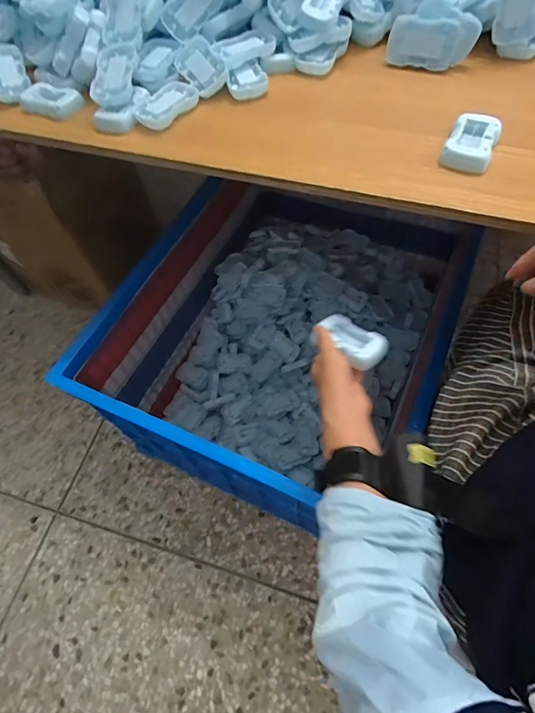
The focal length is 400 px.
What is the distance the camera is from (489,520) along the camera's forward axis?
30.7 centimetres

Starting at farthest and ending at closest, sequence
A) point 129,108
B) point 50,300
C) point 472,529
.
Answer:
point 50,300, point 129,108, point 472,529

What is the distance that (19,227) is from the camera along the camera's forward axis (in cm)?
96.6

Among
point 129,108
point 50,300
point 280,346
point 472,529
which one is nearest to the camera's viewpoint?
point 472,529

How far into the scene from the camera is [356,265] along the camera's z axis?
3.465 feet

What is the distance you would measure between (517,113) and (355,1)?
28.4cm

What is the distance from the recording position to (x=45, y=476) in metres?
1.030

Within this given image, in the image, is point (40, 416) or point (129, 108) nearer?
point (129, 108)

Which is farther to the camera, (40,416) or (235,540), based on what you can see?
(40,416)

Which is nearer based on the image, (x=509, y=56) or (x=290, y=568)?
(x=509, y=56)

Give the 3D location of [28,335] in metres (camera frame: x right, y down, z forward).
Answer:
(-0.728, -0.065, 1.228)

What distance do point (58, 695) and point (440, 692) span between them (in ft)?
3.146

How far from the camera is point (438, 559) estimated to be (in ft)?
0.997

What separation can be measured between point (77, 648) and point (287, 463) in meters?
0.583

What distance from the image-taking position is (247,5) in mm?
545

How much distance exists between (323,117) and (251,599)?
2.980 ft

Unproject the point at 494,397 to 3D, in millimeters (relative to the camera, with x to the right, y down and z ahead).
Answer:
(242, 44, 432)

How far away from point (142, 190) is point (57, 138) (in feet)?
1.741

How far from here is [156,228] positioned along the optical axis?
1.132 m

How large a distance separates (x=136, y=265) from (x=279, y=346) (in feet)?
1.502

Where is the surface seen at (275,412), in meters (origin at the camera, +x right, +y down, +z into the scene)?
(0.018, 0.133, 0.955)

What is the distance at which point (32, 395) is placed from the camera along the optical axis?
114.0cm

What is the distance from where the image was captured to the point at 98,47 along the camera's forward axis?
0.548 m
